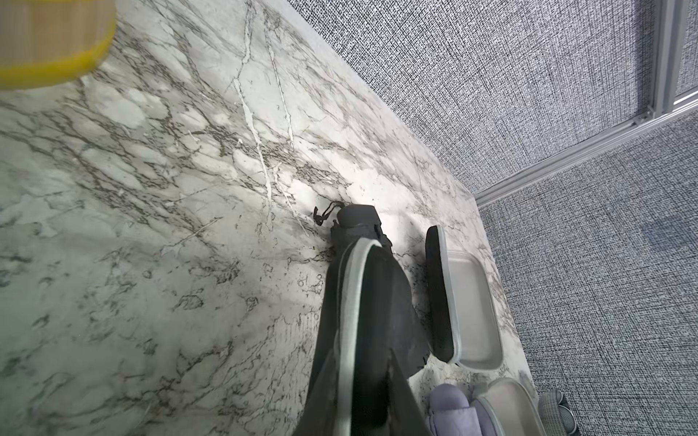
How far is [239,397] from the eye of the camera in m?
0.15

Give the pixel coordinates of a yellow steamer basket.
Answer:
(53, 38)

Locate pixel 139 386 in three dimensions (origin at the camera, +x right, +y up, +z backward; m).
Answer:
(-0.109, -0.077, -0.122)

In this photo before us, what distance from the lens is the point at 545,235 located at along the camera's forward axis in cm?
72.5

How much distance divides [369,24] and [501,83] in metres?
0.33

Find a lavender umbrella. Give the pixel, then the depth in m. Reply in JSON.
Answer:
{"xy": [448, 410], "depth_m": 0.249}

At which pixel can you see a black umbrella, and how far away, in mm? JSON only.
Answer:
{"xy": [355, 220], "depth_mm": 241}

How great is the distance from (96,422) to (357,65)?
0.56 m

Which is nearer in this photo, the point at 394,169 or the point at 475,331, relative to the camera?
the point at 475,331

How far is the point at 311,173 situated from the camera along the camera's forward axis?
27.7 cm

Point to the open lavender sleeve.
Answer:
(506, 403)

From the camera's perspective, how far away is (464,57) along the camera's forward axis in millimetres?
512

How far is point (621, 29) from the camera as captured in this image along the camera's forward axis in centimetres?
48.6

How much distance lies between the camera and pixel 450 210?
0.60 metres

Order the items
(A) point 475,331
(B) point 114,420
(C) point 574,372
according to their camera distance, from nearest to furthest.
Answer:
(B) point 114,420 < (A) point 475,331 < (C) point 574,372

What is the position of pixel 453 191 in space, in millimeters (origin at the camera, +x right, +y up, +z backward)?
(269, 80, -678)

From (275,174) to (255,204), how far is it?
0.141 feet

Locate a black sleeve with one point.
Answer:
[372, 302]

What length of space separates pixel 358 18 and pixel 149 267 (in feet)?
1.61

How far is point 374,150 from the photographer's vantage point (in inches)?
16.47

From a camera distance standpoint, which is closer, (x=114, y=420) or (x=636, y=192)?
(x=114, y=420)

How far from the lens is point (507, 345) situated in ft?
1.78
